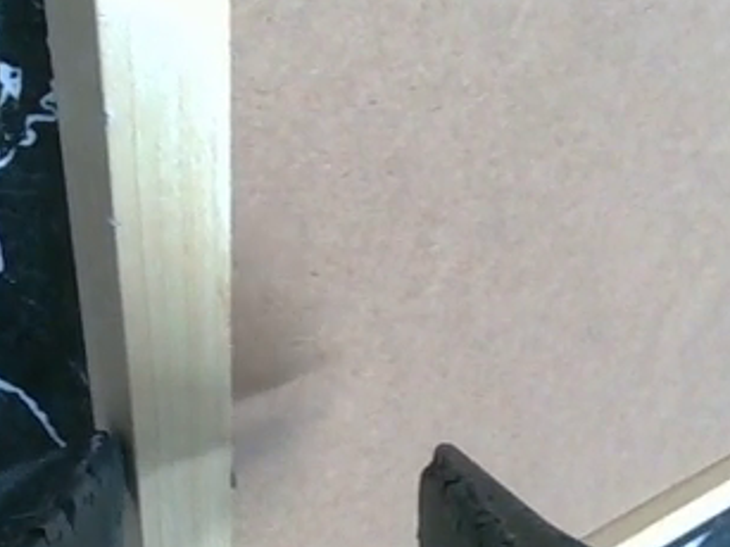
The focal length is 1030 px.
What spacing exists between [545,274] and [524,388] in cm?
2.9

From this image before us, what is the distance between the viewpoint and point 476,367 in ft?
0.625

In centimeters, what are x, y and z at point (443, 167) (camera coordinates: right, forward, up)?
(1.1, 15.5, 1.5)

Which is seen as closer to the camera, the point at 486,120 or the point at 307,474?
the point at 486,120

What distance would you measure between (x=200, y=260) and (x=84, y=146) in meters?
0.021

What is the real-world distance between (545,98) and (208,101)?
0.210 ft

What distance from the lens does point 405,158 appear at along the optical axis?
14.9cm

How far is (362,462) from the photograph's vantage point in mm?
186

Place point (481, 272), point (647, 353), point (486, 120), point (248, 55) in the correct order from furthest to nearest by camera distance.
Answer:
point (647, 353) → point (481, 272) → point (486, 120) → point (248, 55)

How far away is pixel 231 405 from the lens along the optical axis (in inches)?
6.11

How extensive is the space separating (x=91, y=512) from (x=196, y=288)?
0.031m

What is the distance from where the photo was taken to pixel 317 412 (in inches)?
6.67

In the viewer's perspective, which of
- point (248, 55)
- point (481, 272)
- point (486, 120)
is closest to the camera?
point (248, 55)

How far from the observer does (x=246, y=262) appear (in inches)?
5.54

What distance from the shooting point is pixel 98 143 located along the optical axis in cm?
11.2

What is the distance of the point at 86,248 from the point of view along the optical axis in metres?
0.125

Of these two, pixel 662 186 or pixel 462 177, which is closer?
pixel 462 177

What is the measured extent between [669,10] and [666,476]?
151mm

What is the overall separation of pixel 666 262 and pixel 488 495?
0.109 meters

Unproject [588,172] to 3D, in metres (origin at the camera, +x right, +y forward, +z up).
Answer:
(0.037, 0.178, 0.017)

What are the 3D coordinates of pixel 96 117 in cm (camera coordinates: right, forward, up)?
(-2.9, 11.0, 1.7)

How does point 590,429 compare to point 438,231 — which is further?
point 590,429

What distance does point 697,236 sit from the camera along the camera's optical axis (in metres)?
0.213
